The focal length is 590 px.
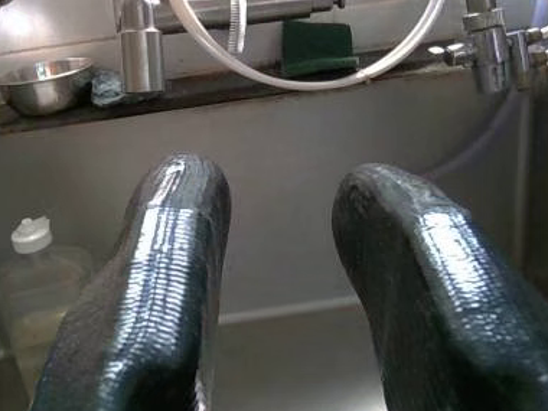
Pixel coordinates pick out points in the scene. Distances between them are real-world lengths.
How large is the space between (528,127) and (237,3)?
266mm

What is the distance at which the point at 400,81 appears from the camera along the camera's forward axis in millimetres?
477

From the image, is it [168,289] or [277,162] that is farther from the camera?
[277,162]

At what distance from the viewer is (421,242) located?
0.072 m

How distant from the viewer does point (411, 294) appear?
72mm

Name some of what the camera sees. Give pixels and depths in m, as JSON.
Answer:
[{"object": "bottle", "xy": [39, 287], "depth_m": 0.453}]

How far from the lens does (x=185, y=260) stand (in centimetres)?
6.7

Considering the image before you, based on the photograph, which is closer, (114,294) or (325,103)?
(114,294)

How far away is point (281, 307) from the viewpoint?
22.31 inches

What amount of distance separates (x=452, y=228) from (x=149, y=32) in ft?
0.806

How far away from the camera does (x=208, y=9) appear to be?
44.9 centimetres

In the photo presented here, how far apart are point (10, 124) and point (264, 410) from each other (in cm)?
31.0

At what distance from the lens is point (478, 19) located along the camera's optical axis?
0.353 metres

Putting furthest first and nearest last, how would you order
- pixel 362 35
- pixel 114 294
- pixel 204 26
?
pixel 362 35 → pixel 204 26 → pixel 114 294

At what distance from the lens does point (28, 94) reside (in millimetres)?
456

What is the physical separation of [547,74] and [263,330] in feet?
1.079

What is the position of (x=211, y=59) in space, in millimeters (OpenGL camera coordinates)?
(-54, 125, -487)

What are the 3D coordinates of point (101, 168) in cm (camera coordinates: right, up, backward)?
(-14.6, 3.2, -48.6)
